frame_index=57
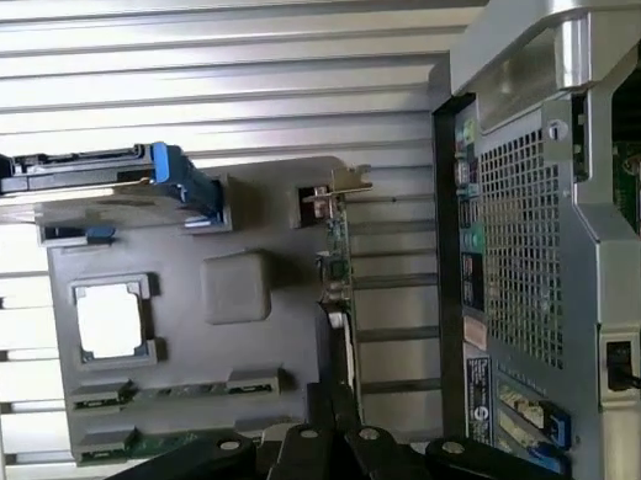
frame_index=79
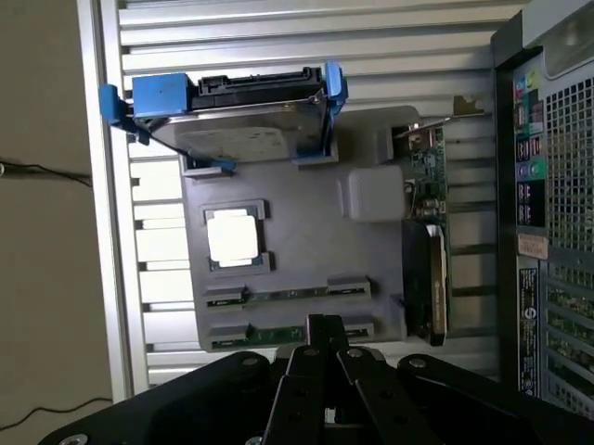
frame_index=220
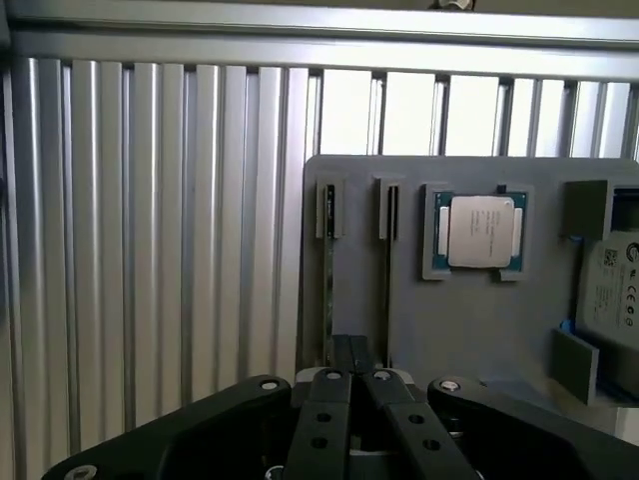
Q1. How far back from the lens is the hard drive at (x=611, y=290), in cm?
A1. approximately 21.4 cm

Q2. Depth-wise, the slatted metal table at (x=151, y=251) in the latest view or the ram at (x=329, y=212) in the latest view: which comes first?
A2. the ram

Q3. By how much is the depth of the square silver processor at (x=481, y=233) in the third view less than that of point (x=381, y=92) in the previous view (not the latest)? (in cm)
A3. 10.0 cm

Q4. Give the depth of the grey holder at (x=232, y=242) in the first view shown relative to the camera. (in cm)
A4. approximately 34.5 cm

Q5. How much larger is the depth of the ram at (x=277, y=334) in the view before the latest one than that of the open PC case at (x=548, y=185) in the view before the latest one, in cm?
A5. approximately 5.3 cm

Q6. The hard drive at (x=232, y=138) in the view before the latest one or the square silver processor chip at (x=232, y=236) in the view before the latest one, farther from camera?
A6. the square silver processor chip

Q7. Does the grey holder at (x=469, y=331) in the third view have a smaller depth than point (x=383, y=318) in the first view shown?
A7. yes

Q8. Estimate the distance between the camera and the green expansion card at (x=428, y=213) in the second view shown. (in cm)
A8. approximately 26.4 cm

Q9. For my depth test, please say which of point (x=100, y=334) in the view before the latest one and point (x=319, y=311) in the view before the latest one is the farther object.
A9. point (x=100, y=334) in the view before the latest one

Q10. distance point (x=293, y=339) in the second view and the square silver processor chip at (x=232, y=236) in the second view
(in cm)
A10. approximately 10.4 cm

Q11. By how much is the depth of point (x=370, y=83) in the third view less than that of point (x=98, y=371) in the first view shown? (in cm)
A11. 9.0 cm

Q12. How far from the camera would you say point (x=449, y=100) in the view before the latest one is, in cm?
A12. approximately 33.1 cm

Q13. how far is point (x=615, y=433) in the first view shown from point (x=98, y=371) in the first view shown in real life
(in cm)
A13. approximately 31.4 cm

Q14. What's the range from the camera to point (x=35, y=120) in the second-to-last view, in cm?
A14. approximately 121.5 cm

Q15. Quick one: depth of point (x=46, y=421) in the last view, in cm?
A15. approximately 27.6 cm

